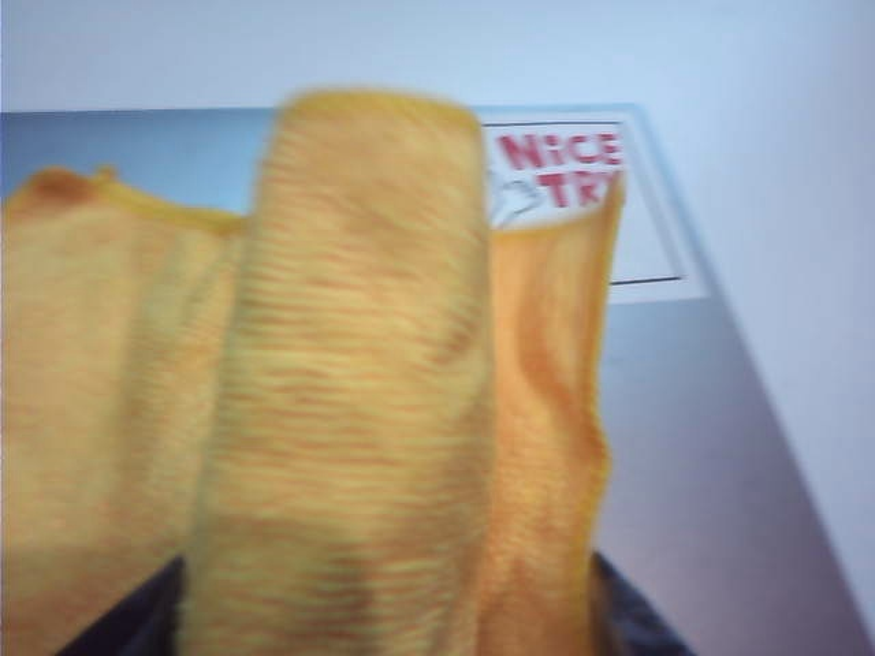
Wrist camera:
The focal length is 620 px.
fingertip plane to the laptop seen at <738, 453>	3.2 inches
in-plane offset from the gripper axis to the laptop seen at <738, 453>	Right: 3.8 inches, down: 1.7 inches
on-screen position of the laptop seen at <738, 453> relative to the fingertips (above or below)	Above
